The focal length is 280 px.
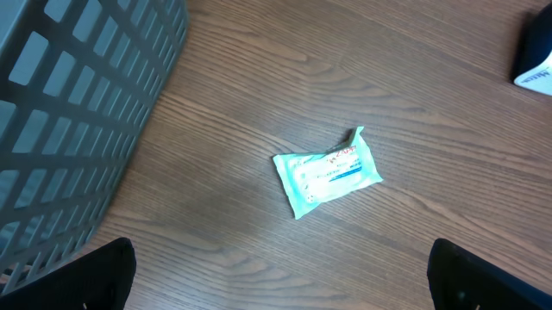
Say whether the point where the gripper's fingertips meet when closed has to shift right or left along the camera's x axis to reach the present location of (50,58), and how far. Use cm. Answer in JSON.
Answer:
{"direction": "left", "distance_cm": 12.2}

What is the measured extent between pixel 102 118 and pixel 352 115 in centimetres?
29.6

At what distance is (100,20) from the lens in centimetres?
17.7

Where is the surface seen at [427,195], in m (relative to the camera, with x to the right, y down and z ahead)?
(0.212, 0.056, 0.393)

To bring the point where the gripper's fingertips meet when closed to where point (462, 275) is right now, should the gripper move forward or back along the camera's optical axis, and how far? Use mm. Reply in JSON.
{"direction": "back", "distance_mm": 21}

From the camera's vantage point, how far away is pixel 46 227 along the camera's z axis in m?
0.219

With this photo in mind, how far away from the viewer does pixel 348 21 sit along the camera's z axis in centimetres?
39.5

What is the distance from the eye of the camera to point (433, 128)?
39.9 centimetres

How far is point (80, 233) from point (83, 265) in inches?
10.87

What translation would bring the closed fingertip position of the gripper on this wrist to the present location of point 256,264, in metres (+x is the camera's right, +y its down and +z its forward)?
(-0.026, 0.109, 0.271)

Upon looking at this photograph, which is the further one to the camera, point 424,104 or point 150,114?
point 424,104

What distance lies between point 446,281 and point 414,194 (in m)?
0.344

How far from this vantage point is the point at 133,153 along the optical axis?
1.177 ft

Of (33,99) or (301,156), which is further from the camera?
(301,156)

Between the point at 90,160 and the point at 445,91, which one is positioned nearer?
the point at 90,160

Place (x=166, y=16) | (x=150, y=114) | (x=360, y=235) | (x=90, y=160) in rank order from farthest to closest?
(x=360, y=235), (x=150, y=114), (x=166, y=16), (x=90, y=160)

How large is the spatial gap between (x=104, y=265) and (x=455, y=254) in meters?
0.101

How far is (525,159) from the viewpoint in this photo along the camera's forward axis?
0.410 m

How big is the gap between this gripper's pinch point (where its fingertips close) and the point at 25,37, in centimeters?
15.1

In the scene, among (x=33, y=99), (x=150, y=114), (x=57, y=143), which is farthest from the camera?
(x=150, y=114)

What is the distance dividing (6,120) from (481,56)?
1.747ft

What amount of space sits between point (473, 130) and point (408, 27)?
177mm

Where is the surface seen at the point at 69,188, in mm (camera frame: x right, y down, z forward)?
(-172, 27, 229)

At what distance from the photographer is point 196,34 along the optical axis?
374 mm

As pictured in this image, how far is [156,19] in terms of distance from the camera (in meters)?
0.253

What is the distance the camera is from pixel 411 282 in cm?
38.5

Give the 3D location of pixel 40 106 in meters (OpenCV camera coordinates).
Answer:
(-0.135, -0.028, 0.157)
